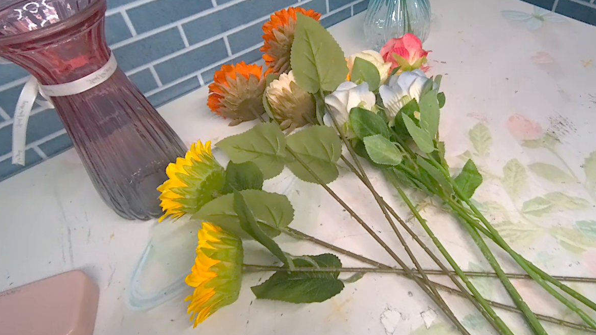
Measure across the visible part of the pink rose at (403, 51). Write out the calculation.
Real span ≈ 7.1 cm
Endpoints: (381, 51), (429, 52)
Apparent span = √((429 − 381)² + (52 − 51)²) = 48 px
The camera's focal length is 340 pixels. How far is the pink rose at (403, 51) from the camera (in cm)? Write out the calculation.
Depth = focal length × real span ÷ apparent span = 340 × 7.1 ÷ 48 = 50.3 cm
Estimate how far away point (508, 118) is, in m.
0.47
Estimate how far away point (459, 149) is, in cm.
43.7
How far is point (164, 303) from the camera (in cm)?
32.8
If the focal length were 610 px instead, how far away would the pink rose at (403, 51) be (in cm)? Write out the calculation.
Depth = focal length × real span ÷ apparent span = 610 × 7.1 ÷ 48 = 90.2 cm
